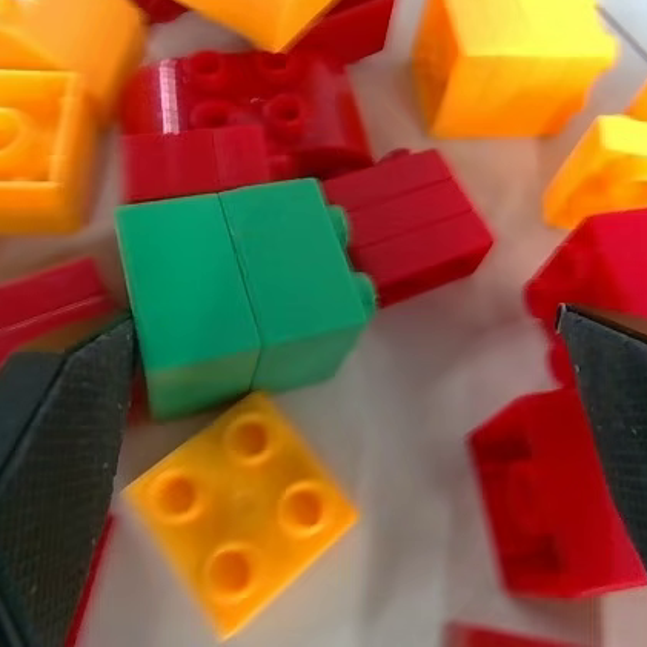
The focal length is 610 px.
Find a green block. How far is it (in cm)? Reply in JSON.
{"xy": [197, 328], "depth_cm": 9.5}
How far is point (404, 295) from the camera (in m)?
0.125
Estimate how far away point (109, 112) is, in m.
0.132
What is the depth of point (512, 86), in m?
0.138
